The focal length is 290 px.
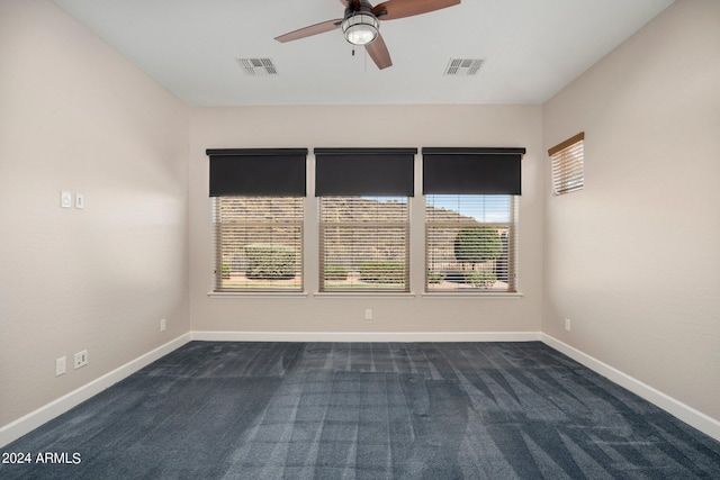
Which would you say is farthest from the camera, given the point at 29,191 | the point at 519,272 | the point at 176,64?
the point at 519,272

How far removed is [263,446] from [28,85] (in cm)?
291

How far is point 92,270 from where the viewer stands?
2471 mm

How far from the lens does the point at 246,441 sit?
6.25 ft

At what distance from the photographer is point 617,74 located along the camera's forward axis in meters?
2.68

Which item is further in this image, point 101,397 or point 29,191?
point 101,397

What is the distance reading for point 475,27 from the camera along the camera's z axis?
2424 mm

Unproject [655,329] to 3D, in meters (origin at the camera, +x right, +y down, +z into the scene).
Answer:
(2.34, 0.71, 2.33)

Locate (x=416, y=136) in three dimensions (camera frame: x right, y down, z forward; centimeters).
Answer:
(73, -133, 378)

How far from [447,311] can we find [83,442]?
3.47 meters

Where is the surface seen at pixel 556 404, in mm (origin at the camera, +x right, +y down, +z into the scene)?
(1558, 1303, 2328)

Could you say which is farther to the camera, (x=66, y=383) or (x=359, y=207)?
(x=359, y=207)

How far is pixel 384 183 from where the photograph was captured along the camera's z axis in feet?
12.3

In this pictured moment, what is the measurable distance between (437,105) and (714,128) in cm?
248

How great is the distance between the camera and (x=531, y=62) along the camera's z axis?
2887 mm

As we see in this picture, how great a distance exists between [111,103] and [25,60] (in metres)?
0.67

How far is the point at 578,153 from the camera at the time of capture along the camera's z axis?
3195mm

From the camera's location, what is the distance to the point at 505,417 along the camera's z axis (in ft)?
7.06

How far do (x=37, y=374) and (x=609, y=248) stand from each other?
475 centimetres

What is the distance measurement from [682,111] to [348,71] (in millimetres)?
2754

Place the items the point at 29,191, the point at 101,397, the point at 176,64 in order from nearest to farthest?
the point at 29,191 → the point at 101,397 → the point at 176,64

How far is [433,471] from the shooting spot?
1654 millimetres
